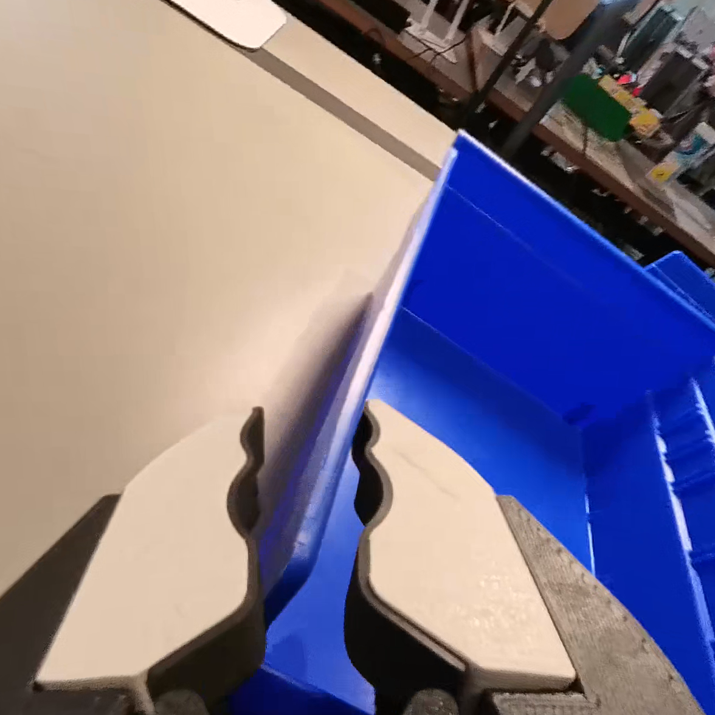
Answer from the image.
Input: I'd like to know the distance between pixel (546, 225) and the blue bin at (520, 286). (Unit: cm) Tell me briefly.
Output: 3.8 cm or so.
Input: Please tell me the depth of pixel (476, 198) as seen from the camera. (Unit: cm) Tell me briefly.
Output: Somewhere near 31.4 cm.
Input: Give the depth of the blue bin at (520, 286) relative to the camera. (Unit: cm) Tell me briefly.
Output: Roughly 33.4 cm.
